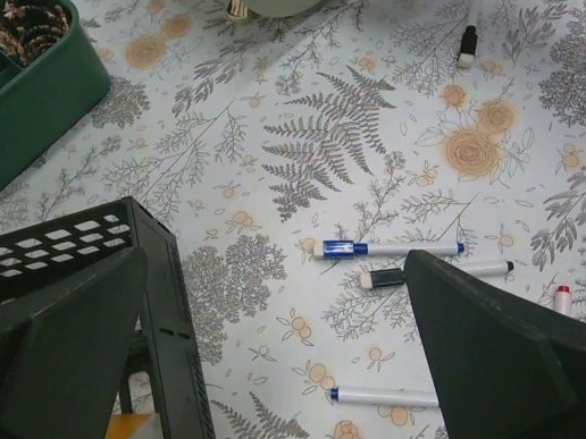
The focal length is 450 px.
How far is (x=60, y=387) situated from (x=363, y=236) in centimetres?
27.7

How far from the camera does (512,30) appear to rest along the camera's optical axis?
1.322 feet

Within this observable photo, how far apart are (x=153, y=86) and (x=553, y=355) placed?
404 mm

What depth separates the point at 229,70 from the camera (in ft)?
1.34

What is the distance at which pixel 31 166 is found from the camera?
38.8 cm

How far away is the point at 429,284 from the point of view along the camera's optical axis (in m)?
0.13

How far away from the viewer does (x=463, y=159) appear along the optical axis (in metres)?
0.36

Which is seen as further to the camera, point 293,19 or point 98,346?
point 293,19

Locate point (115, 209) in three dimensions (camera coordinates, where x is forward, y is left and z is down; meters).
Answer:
(0.278, 0.112, -0.006)

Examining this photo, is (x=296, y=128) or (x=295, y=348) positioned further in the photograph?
(x=296, y=128)

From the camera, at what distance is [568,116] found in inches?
14.63

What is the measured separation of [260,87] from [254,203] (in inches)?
4.42

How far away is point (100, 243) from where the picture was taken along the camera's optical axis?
12.60 inches

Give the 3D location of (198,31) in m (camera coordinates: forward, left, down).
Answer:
(0.426, 0.093, -0.184)

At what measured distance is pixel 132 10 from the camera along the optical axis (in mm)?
441

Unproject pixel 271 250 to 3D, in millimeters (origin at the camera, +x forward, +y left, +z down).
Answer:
(350, 17, 24)

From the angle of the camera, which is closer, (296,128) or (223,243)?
(223,243)

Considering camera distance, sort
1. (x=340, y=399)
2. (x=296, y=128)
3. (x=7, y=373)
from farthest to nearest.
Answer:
(x=296, y=128)
(x=340, y=399)
(x=7, y=373)

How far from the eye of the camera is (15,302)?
95 mm

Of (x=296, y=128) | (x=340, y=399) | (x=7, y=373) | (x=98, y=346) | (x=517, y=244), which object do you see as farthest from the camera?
(x=296, y=128)

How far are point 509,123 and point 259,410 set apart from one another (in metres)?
0.30

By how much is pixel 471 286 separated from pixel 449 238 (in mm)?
248

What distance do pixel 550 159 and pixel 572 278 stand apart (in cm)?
9.7
